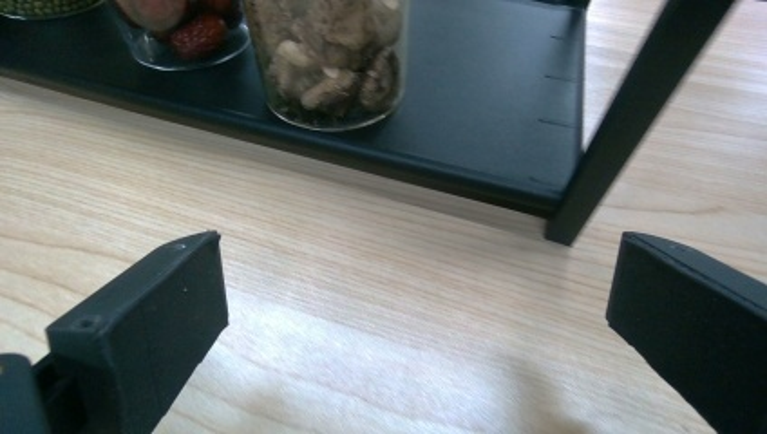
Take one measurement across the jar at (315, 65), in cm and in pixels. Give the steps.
Physical size ≈ 5.9 cm
Opposite edges: (259, 65), (404, 65)
Apparent size = 404 - 259 = 145 px
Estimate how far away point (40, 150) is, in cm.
16.9
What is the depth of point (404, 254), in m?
0.139
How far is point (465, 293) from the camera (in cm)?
12.9
